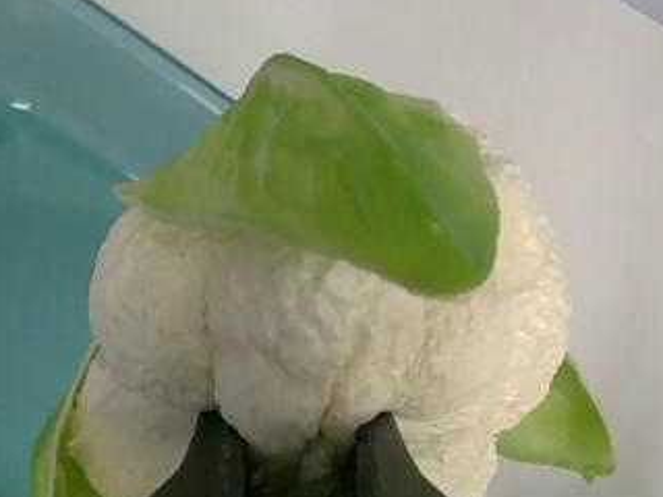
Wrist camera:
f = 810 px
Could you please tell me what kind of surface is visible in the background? The background is a plain, pale whitish surface.
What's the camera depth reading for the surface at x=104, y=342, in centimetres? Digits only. 13.6
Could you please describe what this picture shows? A cauliflower with a creamy white head and green leaves is seen up close, with dark gripper fingers at the bottom edge and a translucent teal object to the left.
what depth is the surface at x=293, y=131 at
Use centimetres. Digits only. 12.6
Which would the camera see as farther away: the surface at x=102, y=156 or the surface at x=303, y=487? surface at x=102, y=156
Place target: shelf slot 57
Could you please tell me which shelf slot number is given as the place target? The place target is shelf slot 57.
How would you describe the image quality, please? Slightly soft and low in resolution.
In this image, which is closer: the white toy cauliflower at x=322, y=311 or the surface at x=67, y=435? white toy cauliflower at x=322, y=311
